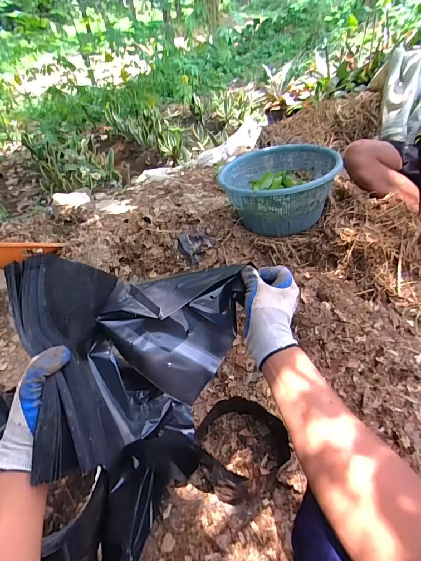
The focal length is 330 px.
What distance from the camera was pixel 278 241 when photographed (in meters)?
1.02

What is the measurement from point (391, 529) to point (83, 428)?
0.31 metres

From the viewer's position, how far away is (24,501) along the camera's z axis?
32.9cm

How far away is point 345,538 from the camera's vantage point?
1.013 feet

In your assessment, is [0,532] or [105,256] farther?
[105,256]

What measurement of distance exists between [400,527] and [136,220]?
995 millimetres

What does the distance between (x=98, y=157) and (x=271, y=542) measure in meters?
2.52

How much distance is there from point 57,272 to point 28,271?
3.2cm

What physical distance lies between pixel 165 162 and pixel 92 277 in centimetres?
231.6

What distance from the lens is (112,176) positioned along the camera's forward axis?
7.788 ft

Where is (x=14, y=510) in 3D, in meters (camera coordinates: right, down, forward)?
(-0.189, 0.222, 0.319)

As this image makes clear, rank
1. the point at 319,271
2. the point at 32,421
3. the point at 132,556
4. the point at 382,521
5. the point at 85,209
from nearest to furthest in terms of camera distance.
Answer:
the point at 382,521 → the point at 32,421 → the point at 132,556 → the point at 319,271 → the point at 85,209

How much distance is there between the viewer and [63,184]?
235.5cm

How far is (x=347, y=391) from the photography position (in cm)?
78.8

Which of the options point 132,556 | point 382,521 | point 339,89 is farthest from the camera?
point 339,89

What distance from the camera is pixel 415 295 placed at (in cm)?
93.5

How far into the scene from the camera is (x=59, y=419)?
0.35 m

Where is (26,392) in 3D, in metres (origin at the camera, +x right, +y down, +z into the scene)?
(-0.196, 0.119, 0.352)

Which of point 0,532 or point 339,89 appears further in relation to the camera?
point 339,89

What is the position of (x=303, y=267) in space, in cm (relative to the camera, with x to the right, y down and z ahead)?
(28.3, -3.8, 101.0)

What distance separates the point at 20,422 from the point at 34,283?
0.502 ft

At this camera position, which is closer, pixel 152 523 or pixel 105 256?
pixel 152 523

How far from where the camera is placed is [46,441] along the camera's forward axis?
1.144 feet
